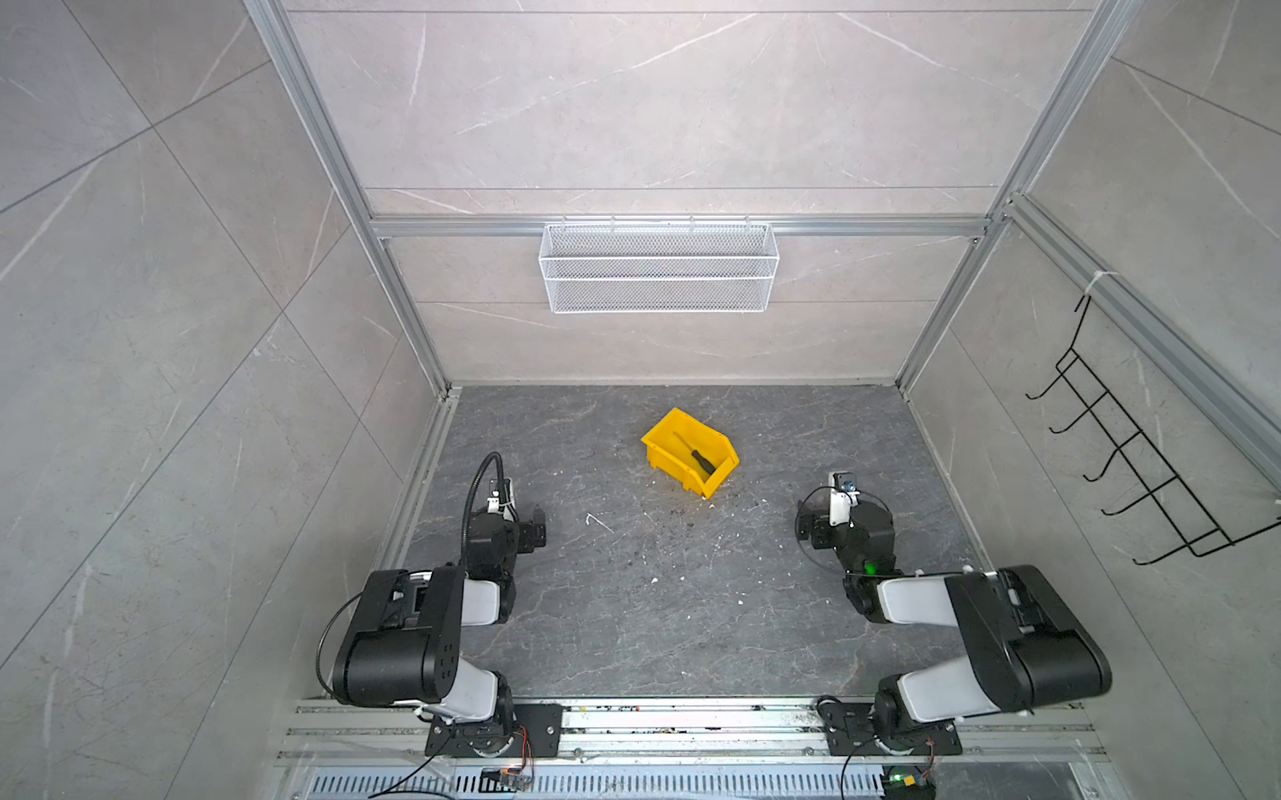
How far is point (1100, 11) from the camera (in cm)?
70.8
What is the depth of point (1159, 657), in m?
0.658
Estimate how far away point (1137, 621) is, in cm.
68.8
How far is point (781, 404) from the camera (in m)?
1.195
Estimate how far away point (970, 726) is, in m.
0.766
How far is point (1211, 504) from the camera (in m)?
0.598
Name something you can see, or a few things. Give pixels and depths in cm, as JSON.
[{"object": "black wire hook rack", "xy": [1199, 535], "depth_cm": 59.3}, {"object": "white wire mesh basket", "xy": [572, 256], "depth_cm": 94.2}]
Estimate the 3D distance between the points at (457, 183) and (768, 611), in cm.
96.5
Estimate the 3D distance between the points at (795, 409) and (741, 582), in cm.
47.6
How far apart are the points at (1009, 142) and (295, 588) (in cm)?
140.0
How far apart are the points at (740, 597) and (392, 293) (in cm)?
93.6
